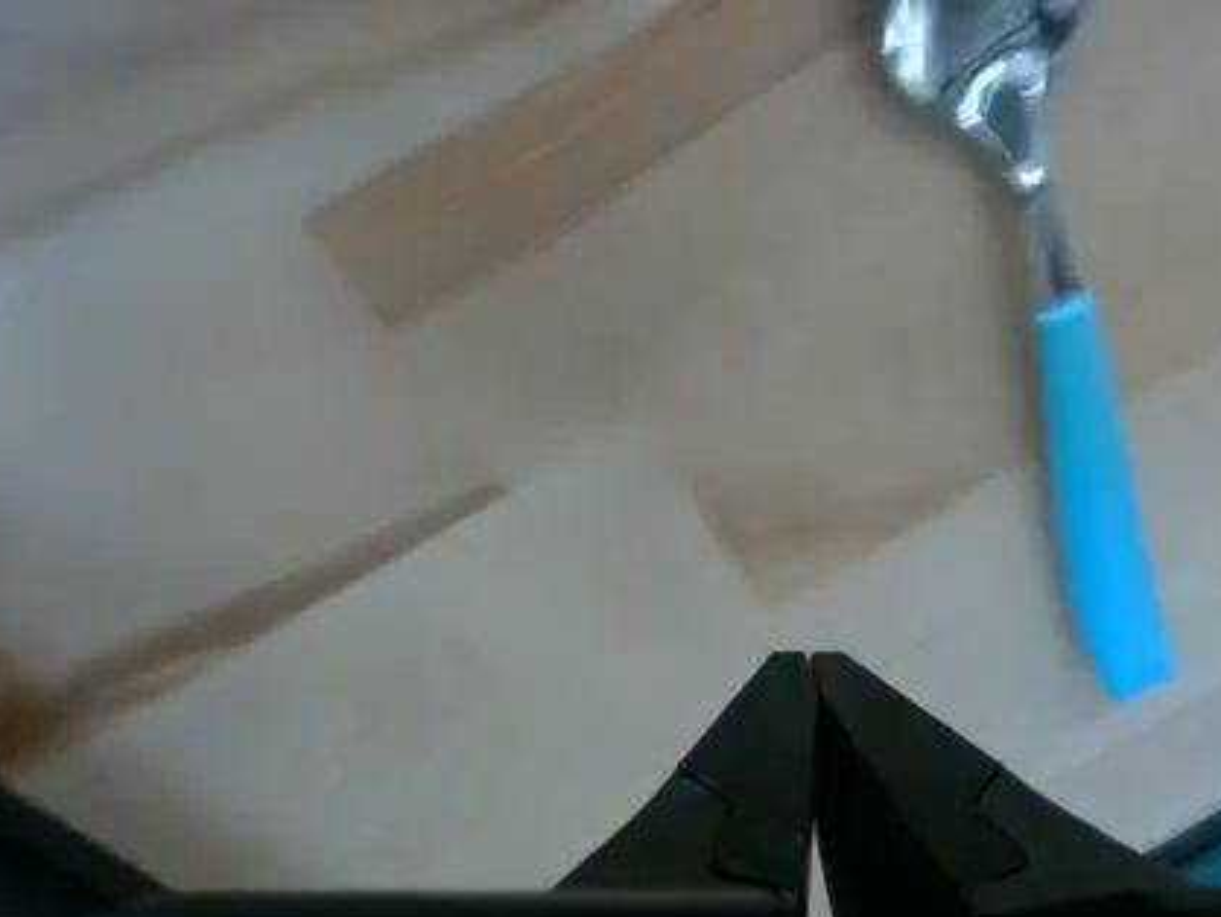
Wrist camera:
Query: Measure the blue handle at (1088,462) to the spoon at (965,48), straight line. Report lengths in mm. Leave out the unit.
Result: 72
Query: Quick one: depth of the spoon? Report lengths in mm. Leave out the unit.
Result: 121
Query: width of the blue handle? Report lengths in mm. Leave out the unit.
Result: 14
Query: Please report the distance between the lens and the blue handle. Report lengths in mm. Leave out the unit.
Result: 162
